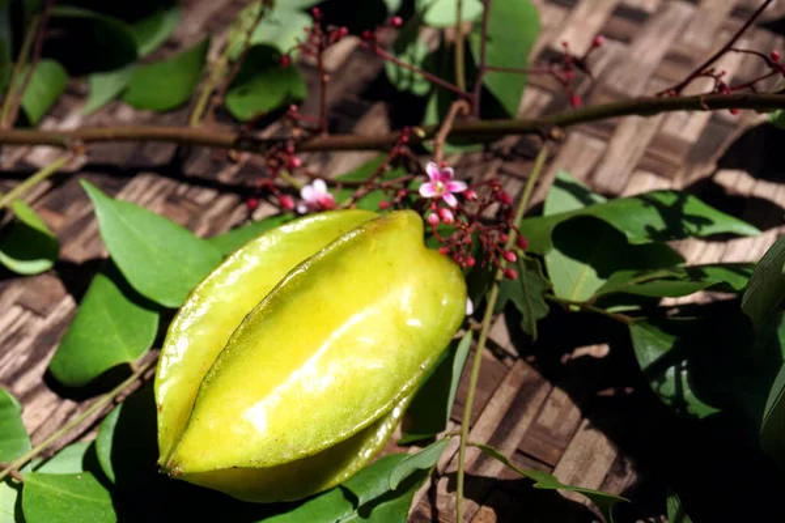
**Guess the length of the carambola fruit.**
approx. 9.0 cm

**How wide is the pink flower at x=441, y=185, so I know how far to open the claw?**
approx. 1.2 cm

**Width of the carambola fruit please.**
approx. 6.4 cm

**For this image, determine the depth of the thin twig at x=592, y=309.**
approx. 39.7 cm

